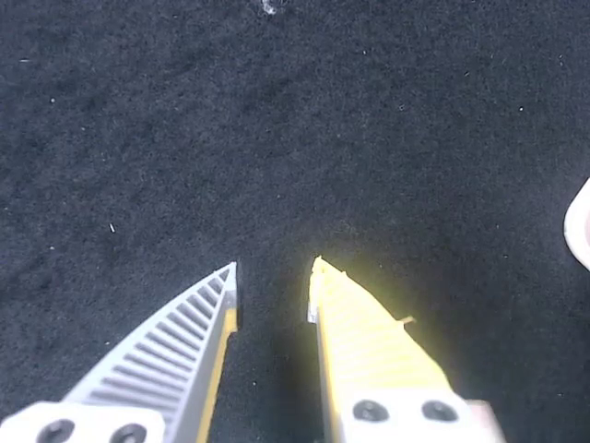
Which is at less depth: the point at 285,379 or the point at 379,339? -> point at 379,339
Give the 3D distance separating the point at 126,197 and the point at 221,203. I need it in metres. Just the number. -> 0.037
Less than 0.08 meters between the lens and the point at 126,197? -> no
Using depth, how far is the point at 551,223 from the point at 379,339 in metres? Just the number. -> 0.140
